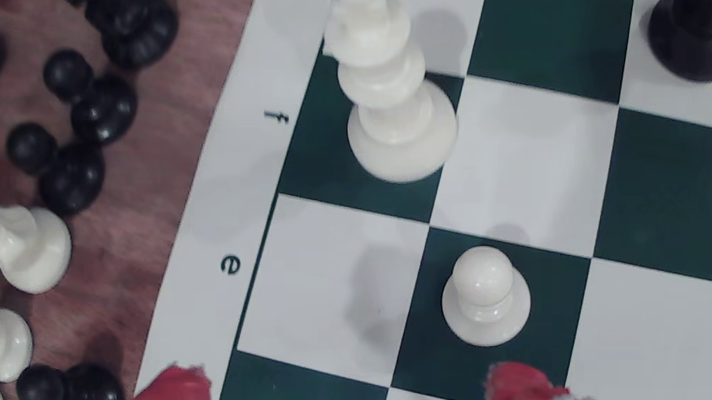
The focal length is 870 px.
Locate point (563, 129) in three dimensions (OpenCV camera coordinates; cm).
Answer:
(4.7, -1.6, 19.1)

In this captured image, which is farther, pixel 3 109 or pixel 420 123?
pixel 3 109

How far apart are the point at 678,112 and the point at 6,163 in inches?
6.80

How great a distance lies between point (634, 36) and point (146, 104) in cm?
12.2

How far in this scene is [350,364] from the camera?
0.18 m

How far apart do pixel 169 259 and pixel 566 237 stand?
0.09m

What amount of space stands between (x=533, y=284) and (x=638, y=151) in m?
0.04

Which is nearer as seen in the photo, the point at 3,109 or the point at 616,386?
the point at 616,386

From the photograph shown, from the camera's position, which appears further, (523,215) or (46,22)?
(46,22)

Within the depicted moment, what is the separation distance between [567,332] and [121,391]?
10.1 centimetres

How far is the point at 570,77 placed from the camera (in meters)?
0.20

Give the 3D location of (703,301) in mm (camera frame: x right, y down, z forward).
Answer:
(75, 22, 174)

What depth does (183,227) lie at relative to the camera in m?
0.20

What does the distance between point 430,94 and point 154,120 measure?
0.240 ft

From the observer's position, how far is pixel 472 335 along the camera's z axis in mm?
177

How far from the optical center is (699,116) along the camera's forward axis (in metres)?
0.19

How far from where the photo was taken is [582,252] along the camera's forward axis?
7.16 inches

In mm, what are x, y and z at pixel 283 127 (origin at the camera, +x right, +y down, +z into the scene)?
(-17, -17, 203)

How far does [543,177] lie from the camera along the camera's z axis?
0.620 ft

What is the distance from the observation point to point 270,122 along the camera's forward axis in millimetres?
205

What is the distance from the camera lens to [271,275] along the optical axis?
19.3 cm
